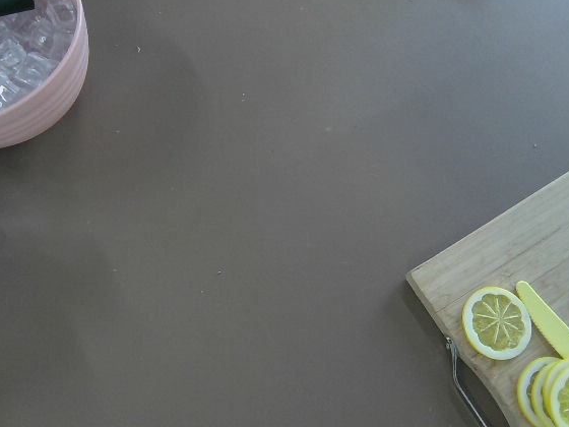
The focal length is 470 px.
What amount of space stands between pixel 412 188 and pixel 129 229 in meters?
0.27

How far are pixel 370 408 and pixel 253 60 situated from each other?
354mm

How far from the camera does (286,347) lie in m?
0.40

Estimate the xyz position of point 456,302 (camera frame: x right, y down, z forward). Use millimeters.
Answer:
(146, 75, 398)

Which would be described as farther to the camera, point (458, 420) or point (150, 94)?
point (150, 94)

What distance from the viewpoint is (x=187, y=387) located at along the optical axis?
0.38 meters

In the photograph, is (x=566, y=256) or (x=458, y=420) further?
(x=566, y=256)

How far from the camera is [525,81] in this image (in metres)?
0.50

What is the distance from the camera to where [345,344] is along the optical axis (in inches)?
15.72

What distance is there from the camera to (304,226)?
43.5 centimetres

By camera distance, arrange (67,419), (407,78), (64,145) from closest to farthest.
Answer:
(67,419) < (64,145) < (407,78)

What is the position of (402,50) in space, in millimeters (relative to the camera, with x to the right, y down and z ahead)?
(127, -175, 507)

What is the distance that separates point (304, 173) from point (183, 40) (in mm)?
198

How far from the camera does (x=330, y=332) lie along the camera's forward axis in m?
0.40

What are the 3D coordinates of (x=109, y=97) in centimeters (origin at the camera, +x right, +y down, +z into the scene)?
(-17.6, -11.7, 47.7)

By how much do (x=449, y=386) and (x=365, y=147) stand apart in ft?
0.75

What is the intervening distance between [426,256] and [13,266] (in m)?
0.37

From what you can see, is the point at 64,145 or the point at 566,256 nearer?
the point at 566,256

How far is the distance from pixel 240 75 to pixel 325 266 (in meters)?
0.22

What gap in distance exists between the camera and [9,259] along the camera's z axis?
0.42 metres

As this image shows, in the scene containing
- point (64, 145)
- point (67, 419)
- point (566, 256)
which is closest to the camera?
point (67, 419)

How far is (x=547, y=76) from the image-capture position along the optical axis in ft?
1.64

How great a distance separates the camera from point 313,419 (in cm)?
37.8
